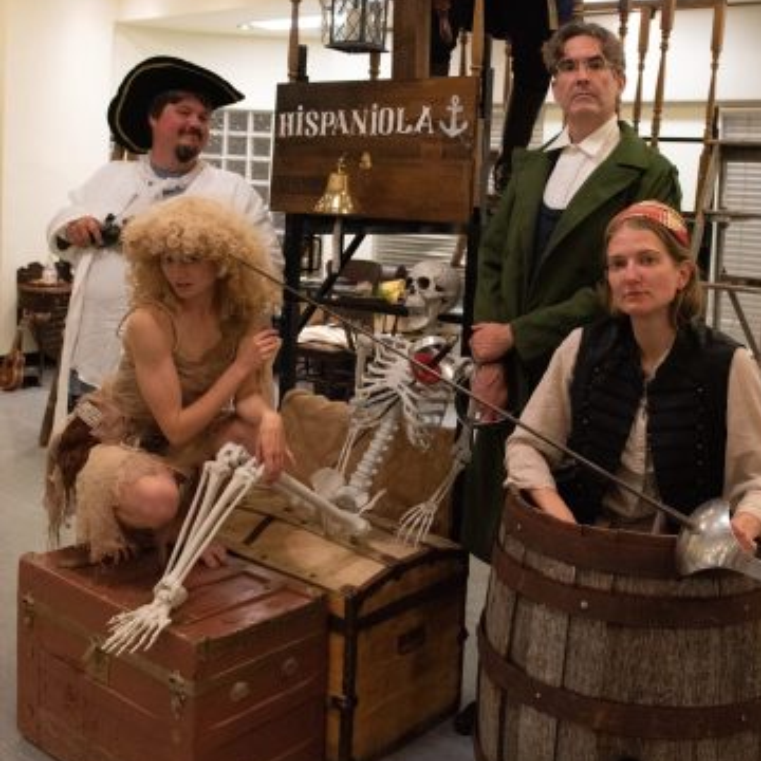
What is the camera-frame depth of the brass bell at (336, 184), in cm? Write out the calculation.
Opposite edges: (343, 157), (318, 214)
True size across the line of sight: about 18.5 cm
Size in pixels = sqrt((343 - 318)^2 + (214 - 157)^2) = 62 px
Focal length: about 970 px
Distance = focal length * true size / size in pixels = 970 * 18.5 / 62 = 289.4 cm
